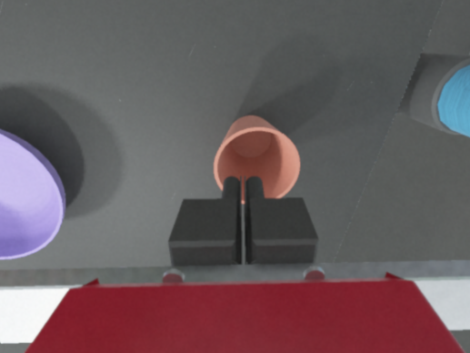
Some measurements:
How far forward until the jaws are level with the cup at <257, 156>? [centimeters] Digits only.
18.7

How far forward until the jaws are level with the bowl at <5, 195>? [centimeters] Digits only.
17.6

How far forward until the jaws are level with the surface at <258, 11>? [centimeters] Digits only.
19.6

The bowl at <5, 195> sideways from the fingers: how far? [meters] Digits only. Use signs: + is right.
-0.286

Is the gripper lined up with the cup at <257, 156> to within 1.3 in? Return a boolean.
False

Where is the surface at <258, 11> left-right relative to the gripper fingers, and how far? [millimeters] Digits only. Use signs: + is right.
18

